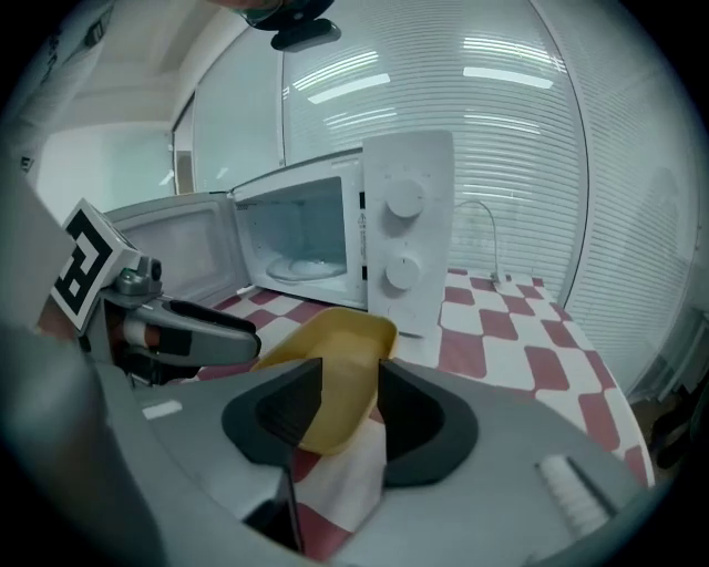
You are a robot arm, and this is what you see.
far object the point at (253, 343) vs the point at (383, 342) = point at (383, 342)
sensor-to-white microwave at (403, 234) distance (mm) = 183
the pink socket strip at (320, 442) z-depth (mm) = no pink socket strip in view
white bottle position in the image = no white bottle in view
